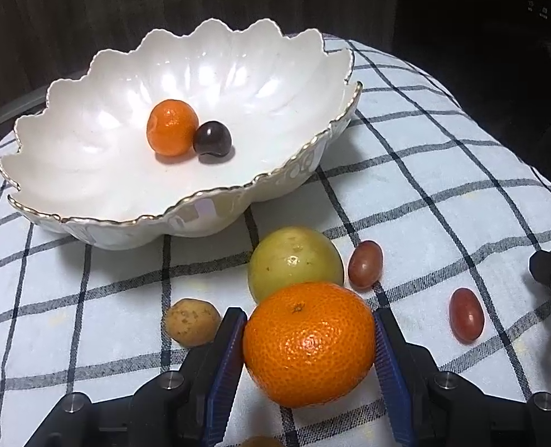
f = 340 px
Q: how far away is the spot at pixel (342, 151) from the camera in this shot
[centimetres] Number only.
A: 26.3
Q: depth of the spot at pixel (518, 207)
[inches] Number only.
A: 8.0
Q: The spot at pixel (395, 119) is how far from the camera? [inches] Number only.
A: 11.3
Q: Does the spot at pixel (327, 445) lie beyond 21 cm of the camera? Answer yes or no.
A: No
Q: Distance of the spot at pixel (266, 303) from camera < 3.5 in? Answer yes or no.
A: No
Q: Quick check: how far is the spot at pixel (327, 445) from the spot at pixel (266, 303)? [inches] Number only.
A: 3.1
